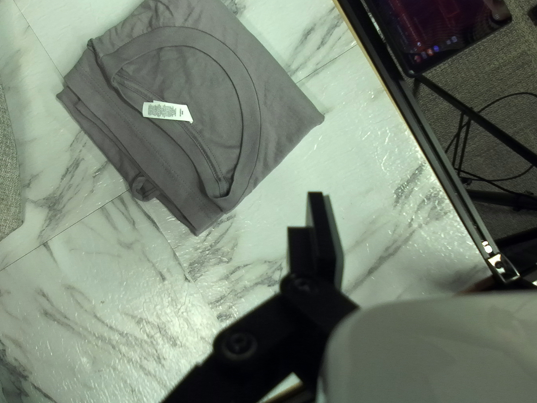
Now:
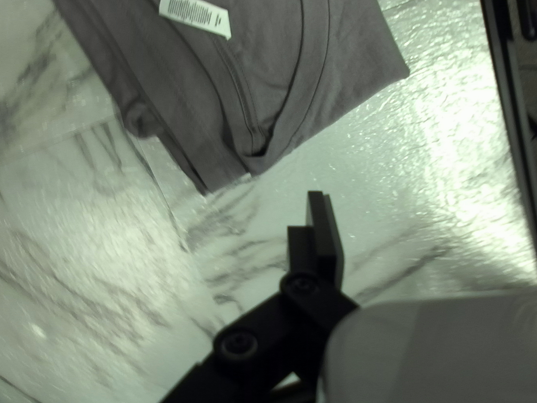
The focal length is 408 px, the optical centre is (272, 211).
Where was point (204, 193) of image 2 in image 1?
[196, 233]
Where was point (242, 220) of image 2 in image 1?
[228, 250]
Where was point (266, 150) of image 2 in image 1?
[229, 191]
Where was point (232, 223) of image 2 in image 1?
[221, 253]
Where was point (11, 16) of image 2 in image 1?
[54, 137]
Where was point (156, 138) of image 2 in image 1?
[155, 199]
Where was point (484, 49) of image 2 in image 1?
[382, 90]
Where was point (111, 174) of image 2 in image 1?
[129, 231]
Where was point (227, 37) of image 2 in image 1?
[190, 121]
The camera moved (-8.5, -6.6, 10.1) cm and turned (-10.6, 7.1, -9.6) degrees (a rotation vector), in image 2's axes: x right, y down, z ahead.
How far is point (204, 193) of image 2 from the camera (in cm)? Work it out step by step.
Same point in image 1: (196, 233)
Lens distortion: small
With the camera's turn undone = (196, 233) rotated by (10.6, -7.1, 9.6) degrees = (145, 139)
Shift in x = 145 - 204 = -59 px
Pixels from centre = 145 - 272 = -127 px
Depth = (focal length * move right - pixels from centre * move ahead) / shift = (408 * (-8.5) - (-127) * 10.1) / (-59) = (-3468 - (-1282.7)) / (-59) = -2185.3 / (-59) = 37.0 cm
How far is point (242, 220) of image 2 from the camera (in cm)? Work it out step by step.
Same point in image 1: (228, 250)
Lens distortion: small
With the camera's turn undone = (228, 250) rotated by (10.6, -7.1, 9.6) degrees = (176, 162)
Shift in x = 176 - 242 = -66 px
Pixels from centre = 176 - 272 = -96 px
Depth = (focal length * move right - pixels from centre * move ahead) / shift = (408 * (-8.5) - (-96) * 10.1) / (-66) = (-3468 - (-969.6)) / (-66) = -2498.4 / (-66) = 37.9 cm
